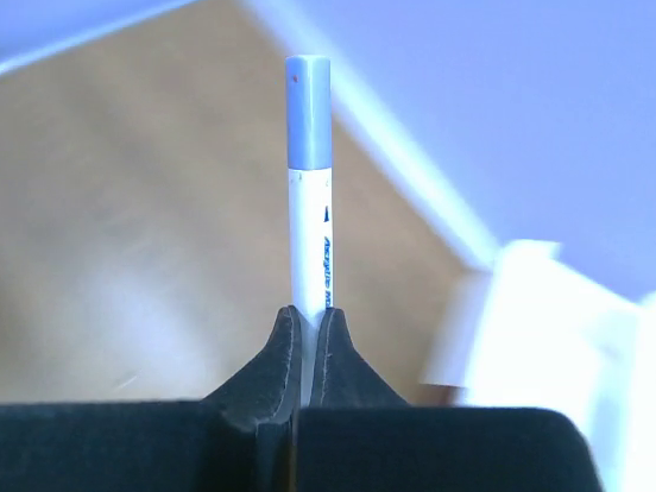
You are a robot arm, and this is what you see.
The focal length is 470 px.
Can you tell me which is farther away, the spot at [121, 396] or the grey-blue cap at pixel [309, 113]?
spot at [121, 396]

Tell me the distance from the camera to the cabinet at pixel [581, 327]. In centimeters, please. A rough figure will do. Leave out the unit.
38

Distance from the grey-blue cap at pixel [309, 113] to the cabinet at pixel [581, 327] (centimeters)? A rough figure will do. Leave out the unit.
35

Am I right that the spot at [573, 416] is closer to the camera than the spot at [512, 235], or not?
yes

